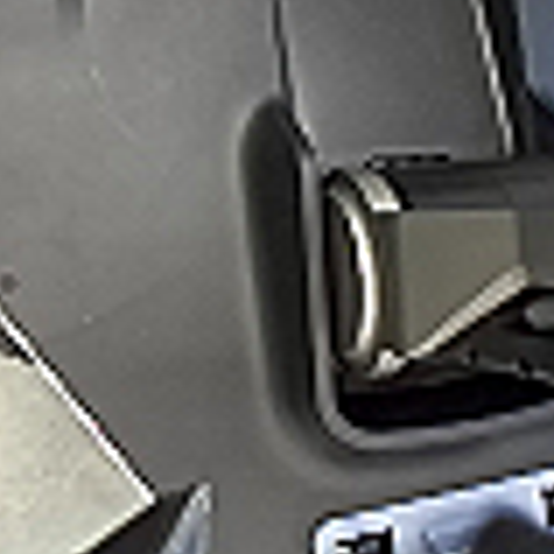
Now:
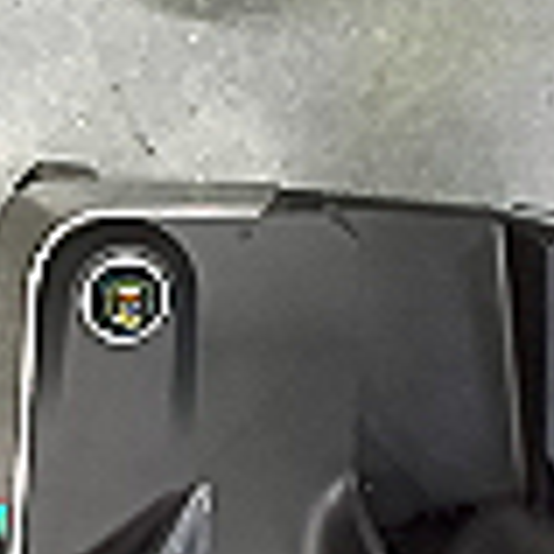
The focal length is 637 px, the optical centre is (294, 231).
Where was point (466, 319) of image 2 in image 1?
out of view
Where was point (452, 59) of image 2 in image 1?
out of view
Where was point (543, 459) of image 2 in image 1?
[525, 93]
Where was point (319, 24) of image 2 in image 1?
out of view
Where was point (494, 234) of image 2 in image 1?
out of view
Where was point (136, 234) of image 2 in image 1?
out of view
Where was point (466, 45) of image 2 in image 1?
out of view
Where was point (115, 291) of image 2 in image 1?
out of view
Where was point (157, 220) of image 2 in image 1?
out of view
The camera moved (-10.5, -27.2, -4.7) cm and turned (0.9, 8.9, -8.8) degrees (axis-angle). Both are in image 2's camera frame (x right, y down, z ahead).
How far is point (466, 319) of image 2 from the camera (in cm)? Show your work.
In image 1: out of view, so can't triangulate
Estimated depth ~ 57.1 cm
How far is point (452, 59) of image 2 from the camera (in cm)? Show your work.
In image 1: out of view, so can't triangulate
Estimated depth ~ 85.7 cm
